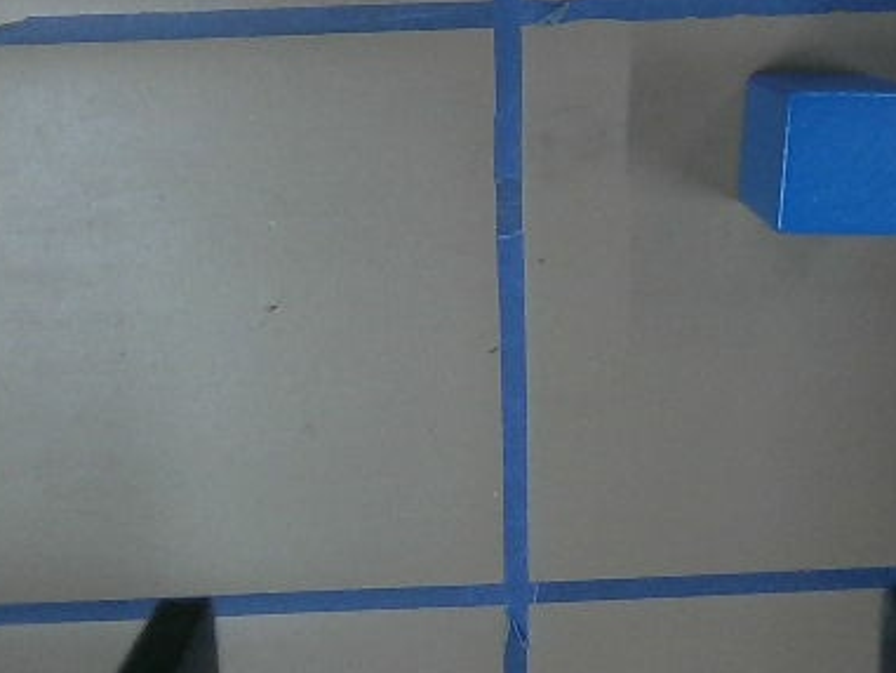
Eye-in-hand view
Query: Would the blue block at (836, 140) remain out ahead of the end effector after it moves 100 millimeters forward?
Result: yep
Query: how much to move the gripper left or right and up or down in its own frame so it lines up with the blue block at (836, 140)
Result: 4.4 inches to the right, then 2.4 inches up
